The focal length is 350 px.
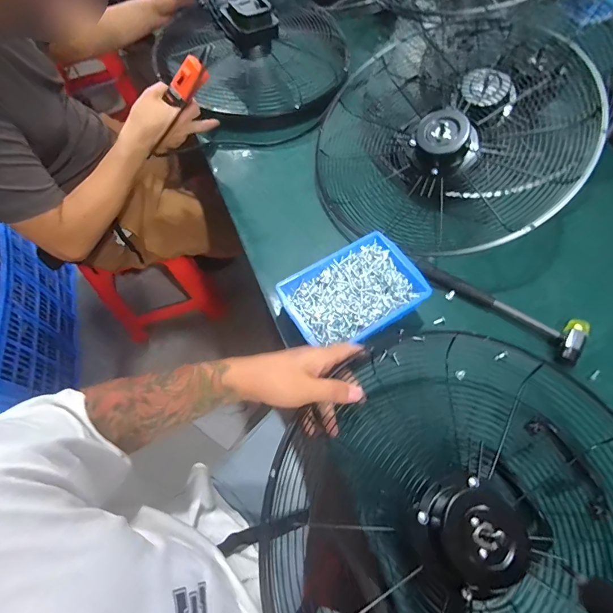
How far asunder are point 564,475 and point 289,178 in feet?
2.089

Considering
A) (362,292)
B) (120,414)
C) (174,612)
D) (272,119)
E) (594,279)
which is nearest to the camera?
(174,612)

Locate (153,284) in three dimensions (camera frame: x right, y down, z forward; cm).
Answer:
(-64.0, -9.1, 147.7)

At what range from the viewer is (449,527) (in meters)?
0.361

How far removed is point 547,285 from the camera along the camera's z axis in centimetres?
59.2

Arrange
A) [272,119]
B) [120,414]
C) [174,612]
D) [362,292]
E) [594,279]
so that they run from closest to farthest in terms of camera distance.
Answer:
[174,612] → [120,414] → [362,292] → [594,279] → [272,119]

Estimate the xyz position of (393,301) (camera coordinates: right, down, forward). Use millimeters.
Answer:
(131, -8, 531)

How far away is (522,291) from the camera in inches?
23.03

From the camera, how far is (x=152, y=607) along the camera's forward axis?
0.800ft

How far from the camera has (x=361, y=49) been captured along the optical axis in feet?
3.041

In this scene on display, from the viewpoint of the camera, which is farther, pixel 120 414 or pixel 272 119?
pixel 272 119

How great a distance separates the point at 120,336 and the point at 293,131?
100.4 cm

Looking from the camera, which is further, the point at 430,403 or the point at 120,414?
the point at 430,403

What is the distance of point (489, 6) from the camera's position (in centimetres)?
70.6

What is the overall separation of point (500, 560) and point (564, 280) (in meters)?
0.461

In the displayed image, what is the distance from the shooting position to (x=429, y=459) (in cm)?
44.6

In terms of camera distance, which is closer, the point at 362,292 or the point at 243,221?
the point at 362,292

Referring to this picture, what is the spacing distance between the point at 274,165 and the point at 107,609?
2.250 ft

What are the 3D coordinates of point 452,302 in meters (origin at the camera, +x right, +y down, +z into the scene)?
(0.237, -0.006, 0.571)

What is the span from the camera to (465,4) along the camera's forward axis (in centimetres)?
72.5

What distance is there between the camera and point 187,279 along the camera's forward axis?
1264 mm

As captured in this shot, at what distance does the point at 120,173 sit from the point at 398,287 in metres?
0.529

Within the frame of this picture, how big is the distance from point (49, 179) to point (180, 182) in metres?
0.601
